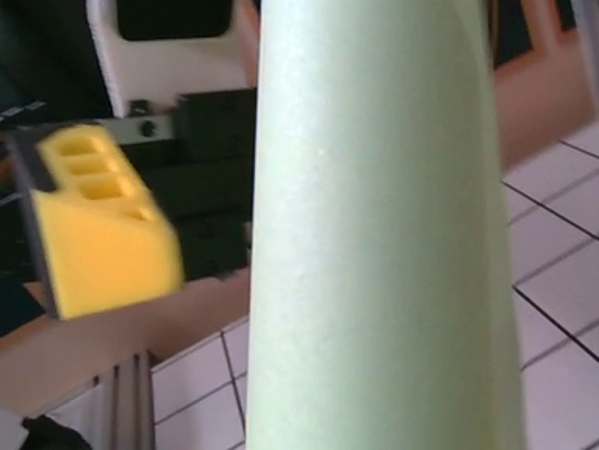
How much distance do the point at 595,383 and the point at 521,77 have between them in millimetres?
474

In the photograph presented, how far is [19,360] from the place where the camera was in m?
0.789

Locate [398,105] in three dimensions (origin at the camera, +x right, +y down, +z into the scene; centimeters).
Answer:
(1.0, -1.2, 6.1)

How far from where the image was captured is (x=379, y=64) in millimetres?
62

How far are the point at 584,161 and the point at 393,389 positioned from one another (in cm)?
75.4

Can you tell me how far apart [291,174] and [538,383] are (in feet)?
1.591

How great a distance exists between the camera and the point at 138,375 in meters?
0.773

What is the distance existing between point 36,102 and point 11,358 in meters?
0.600

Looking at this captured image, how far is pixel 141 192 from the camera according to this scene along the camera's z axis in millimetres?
165

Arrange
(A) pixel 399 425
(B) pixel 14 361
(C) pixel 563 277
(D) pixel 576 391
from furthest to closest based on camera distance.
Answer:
(B) pixel 14 361 > (C) pixel 563 277 > (D) pixel 576 391 > (A) pixel 399 425

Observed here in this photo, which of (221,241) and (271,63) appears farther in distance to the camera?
(221,241)

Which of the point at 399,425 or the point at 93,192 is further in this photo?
the point at 93,192

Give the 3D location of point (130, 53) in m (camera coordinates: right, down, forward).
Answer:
(-0.056, -0.057, 0.216)

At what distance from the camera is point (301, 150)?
0.062 metres

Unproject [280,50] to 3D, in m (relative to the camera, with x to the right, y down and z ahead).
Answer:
(-0.002, -0.019, 0.068)

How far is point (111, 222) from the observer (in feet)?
0.504

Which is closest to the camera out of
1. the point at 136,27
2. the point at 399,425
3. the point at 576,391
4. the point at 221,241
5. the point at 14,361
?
the point at 399,425

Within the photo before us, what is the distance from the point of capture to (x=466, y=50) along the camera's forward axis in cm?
6.6

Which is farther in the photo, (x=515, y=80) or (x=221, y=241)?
(x=515, y=80)

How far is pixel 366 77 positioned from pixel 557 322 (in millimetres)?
530

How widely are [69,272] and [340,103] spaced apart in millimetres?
118

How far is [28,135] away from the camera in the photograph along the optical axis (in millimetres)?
181

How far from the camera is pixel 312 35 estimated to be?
0.214 feet
